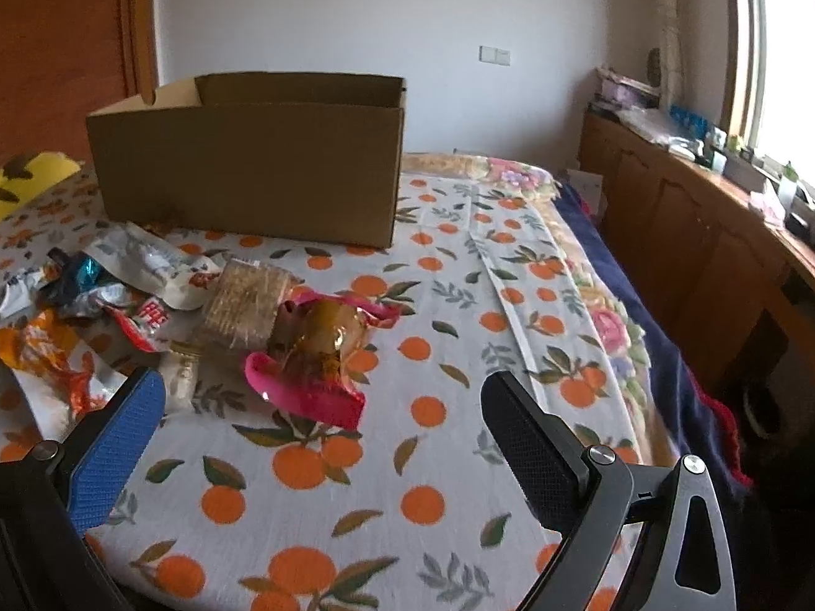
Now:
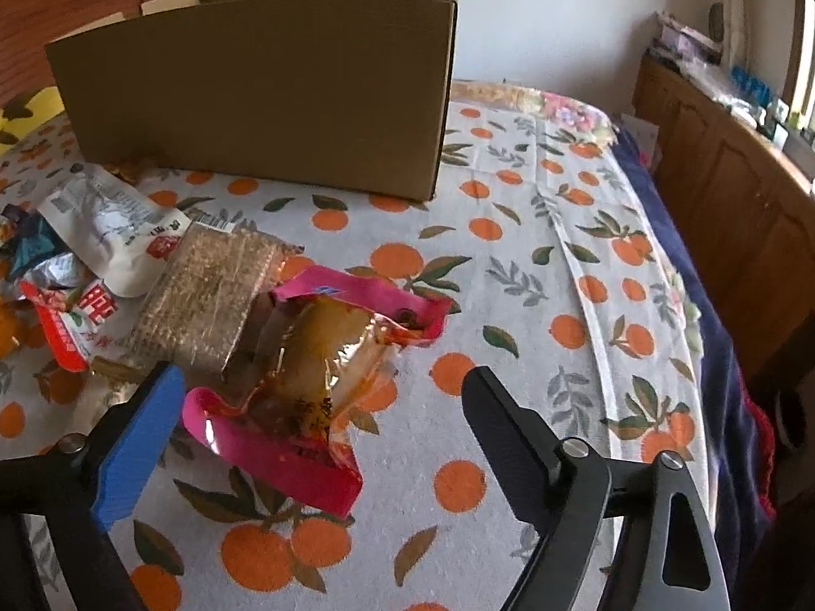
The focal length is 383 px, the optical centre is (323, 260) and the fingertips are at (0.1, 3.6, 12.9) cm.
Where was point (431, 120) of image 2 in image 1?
[388, 194]
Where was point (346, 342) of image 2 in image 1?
[345, 320]
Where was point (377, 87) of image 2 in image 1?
[350, 170]
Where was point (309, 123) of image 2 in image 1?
[302, 195]
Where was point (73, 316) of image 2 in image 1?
[135, 323]
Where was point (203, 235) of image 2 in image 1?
[239, 267]
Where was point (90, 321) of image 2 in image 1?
[148, 326]
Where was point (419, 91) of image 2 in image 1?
[378, 173]
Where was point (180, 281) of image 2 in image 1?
[229, 294]
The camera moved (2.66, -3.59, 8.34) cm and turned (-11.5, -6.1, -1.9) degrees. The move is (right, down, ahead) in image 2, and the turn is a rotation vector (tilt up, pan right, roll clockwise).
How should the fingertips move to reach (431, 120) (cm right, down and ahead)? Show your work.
Match in image 1: (388, 194)
Lens distortion: too large to triangulate
Depth: about 18.8 cm
Right of the camera: about 5.8 cm
Down from the camera: about -7.4 cm
Offset = (right, down, depth) - fingertips = (5.8, -7.4, 18.8) - (0.1, 3.6, 12.9) = (5.7, -11.0, 5.9) cm
Between the fingers? no
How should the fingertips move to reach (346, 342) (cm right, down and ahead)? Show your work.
Match in image 1: (345, 320)
Lens distortion: small
With the camera's turn undone = (345, 320) rotated by (11.5, 6.1, 1.9) degrees = (385, 244)
Disparity in y = 244 - 342 = -98 px
Pixels from centre = 244 - 260 = -16 px
Depth = (focal length * move down - pixels from centre * move ahead) / disparity = (383 * (-3.59) - (-16) * 8.34) / (-98) = (-1374.97 - (-133.44)) / (-98) = -1241.53 / (-98) = 12.7 cm
Right of the camera = (x - centre x) * depth / focal length = (346 - 323) * 12.7 / 383 = 0.8 cm
Down from the camera = (y - centre y) * depth / focal length = (342 - 260) * 12.7 / 383 = 2.7 cm
Offset = (right, down, depth) - fingertips = (0.8, 2.7, 12.7) - (0.1, 3.6, 12.9) = (0.7, -0.9, -0.2) cm
Between the fingers? yes
